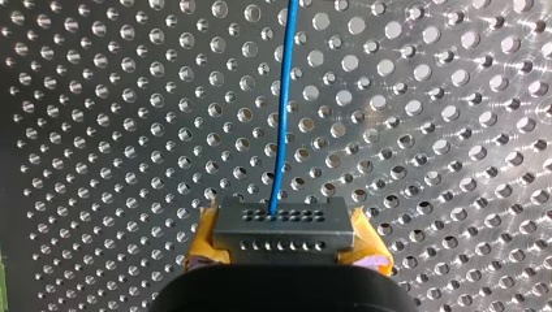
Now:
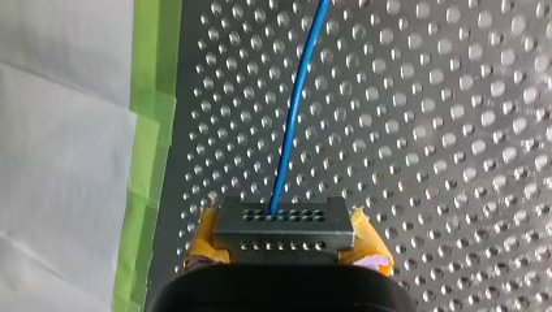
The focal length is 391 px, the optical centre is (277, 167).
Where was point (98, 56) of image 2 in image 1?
out of view
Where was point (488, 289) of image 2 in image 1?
[386, 200]
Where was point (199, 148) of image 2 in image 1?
[24, 77]
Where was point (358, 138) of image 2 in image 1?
[215, 34]
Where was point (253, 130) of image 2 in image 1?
[85, 42]
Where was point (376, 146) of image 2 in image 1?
[238, 41]
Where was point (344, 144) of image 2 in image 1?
[199, 45]
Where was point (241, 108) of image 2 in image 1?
[63, 13]
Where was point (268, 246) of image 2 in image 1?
moved
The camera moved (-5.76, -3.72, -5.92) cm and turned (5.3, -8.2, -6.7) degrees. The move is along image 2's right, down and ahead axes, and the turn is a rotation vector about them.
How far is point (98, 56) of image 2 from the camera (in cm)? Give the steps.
Match in image 1: out of view, so can't triangulate
Depth ~ 38.3 cm
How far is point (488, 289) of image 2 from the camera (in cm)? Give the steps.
Match in image 1: (386, 200)
Lens distortion: small
Without the rotation = (386, 200) rotated by (-5.3, 8.2, 6.7) degrees = (444, 256)
Parallax in x = 444 - 488 = -44 px
Pixels from centre = 444 - 277 = 167 px
Depth = (focal length * move right - pixels from centre * move ahead) / parallax = (391 * (-5.76) - 167 * (-5.92)) / (-44) = (-2252.16 - (-988.64)) / (-44) = -1263.52 / (-44) = 28.7 cm
